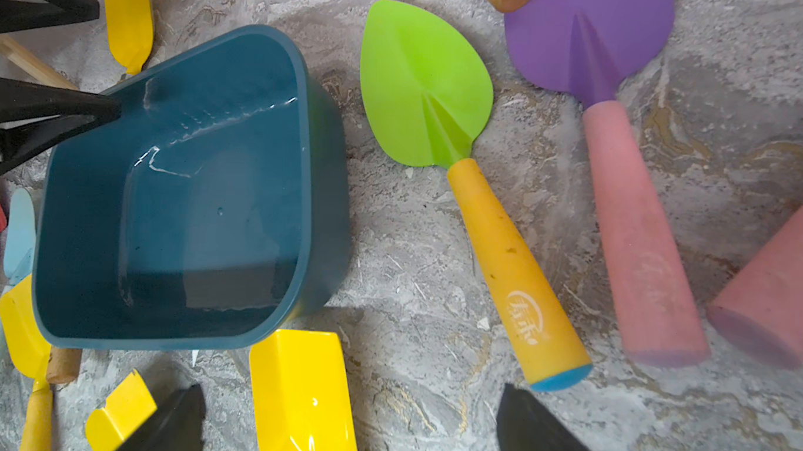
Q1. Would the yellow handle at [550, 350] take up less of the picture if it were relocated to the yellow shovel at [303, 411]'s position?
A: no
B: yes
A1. B

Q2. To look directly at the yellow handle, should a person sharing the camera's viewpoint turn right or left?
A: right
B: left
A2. A

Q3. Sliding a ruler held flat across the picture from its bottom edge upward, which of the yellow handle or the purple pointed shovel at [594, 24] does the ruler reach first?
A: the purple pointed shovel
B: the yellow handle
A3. B

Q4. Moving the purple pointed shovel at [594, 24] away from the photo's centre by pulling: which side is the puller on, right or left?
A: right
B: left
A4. A

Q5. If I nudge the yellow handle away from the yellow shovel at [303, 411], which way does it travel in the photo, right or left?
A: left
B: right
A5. B

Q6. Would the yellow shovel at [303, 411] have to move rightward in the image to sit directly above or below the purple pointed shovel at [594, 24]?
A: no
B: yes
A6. B

